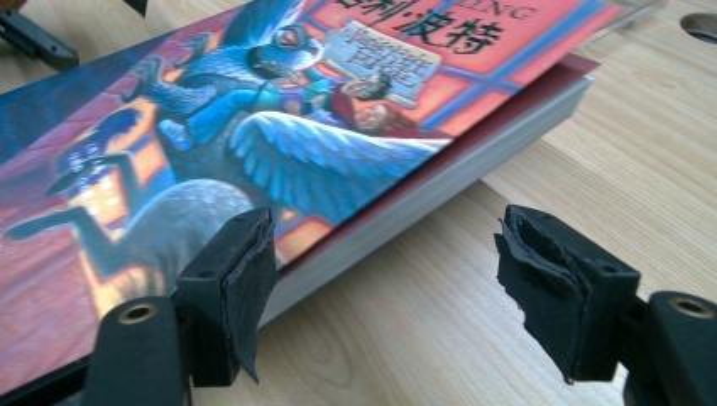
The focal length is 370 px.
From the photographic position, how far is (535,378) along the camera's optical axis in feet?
0.52

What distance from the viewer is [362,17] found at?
19.1 centimetres

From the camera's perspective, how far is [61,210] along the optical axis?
0.430 ft

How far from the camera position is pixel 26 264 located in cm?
11.9

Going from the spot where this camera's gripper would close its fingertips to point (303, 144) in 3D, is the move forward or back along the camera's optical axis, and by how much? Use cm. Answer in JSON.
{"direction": "forward", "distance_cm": 2.8}

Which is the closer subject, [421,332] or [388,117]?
[388,117]

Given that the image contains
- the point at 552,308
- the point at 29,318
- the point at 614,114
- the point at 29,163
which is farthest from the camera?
the point at 614,114

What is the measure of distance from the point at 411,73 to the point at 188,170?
0.317 ft

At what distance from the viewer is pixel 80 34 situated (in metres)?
0.33

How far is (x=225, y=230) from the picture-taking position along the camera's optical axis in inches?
3.26

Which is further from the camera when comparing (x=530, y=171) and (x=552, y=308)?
(x=530, y=171)

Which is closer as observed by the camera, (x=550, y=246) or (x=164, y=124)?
(x=550, y=246)

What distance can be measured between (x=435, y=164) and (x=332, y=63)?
7.6 cm

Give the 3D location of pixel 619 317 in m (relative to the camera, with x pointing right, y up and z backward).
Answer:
(0.048, -0.021, -0.067)

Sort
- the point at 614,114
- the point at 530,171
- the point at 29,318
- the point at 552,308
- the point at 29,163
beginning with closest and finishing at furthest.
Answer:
the point at 552,308 → the point at 29,318 → the point at 29,163 → the point at 530,171 → the point at 614,114

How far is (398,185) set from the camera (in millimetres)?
126

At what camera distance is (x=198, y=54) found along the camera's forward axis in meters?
0.18

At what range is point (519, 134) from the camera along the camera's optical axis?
0.15m

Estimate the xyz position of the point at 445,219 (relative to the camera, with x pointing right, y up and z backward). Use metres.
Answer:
(0.049, -0.009, -0.207)

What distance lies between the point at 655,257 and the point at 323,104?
18.4 cm

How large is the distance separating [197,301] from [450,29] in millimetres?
156

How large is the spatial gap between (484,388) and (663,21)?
0.35 meters

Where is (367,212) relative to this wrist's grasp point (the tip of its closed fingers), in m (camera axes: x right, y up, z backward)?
(-0.005, 0.004, -0.009)

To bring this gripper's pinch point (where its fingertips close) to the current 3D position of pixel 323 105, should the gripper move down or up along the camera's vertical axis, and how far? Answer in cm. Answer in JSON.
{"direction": "up", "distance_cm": 4.7}

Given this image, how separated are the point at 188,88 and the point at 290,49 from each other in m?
0.05

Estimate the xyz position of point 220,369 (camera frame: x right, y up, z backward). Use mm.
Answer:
(-26, -31, -68)

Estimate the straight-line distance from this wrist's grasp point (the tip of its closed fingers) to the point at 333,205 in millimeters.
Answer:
18
